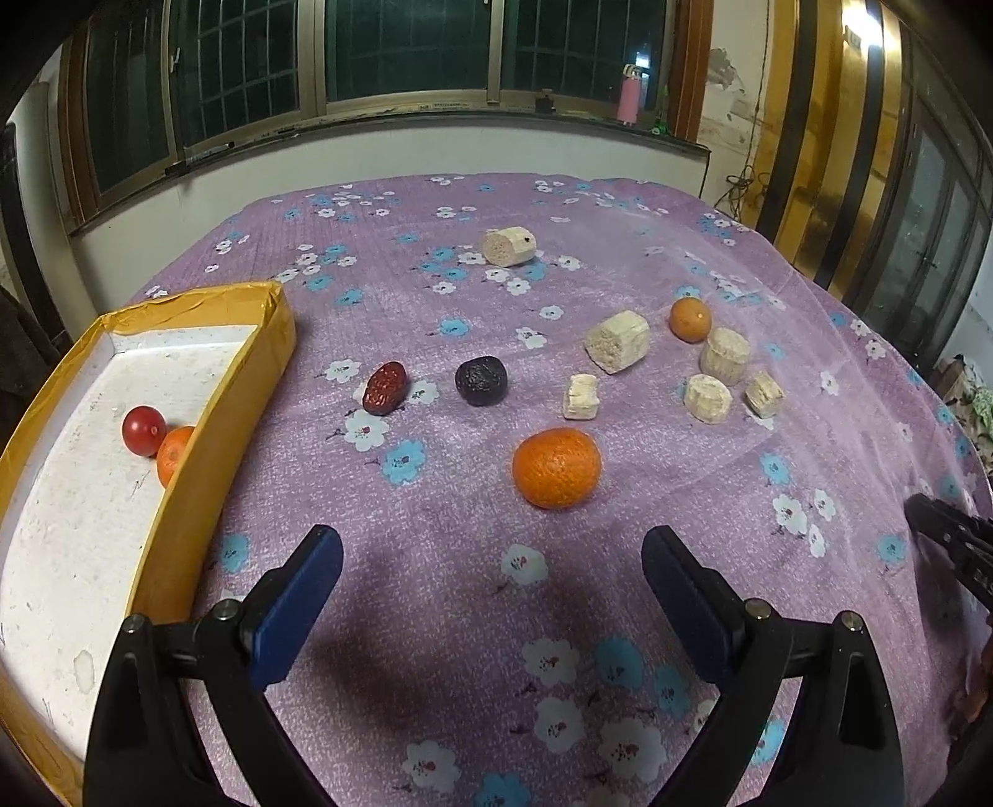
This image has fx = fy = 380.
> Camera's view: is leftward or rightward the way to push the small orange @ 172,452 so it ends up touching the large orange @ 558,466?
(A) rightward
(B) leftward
(A) rightward
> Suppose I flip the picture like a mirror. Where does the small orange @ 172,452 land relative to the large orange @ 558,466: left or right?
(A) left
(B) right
(B) right
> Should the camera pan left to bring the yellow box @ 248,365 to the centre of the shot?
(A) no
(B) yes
(B) yes
